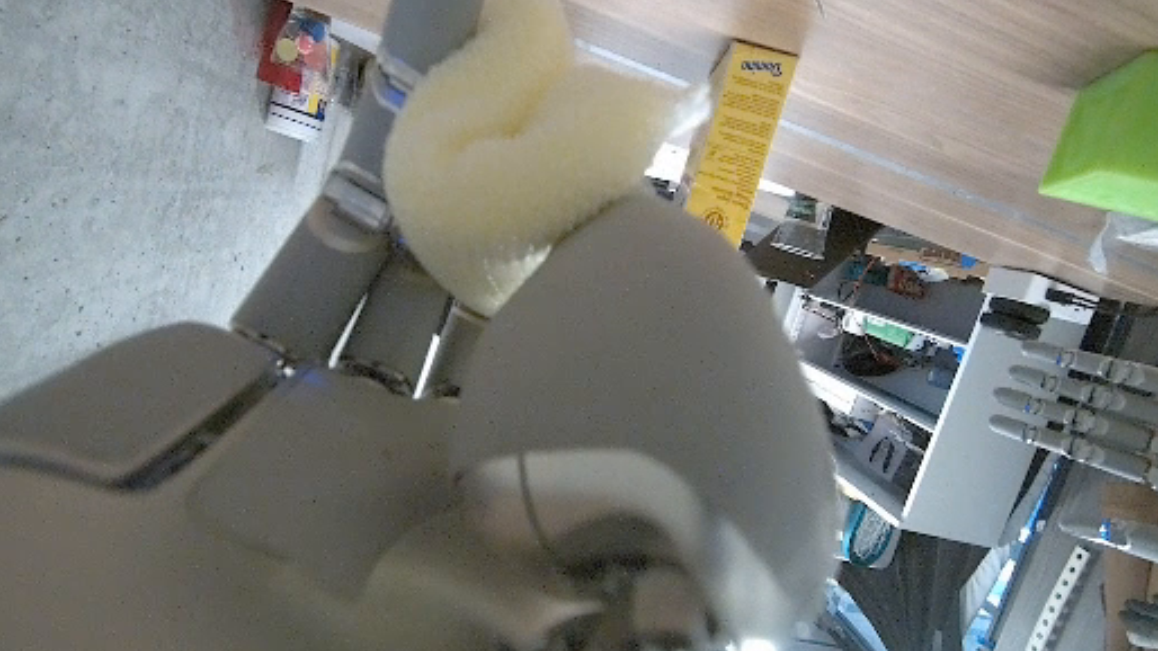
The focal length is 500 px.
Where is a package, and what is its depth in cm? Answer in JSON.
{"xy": [753, 70], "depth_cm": 34.1}
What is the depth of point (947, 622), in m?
1.923
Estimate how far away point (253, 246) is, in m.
1.196
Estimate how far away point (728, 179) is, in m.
0.348
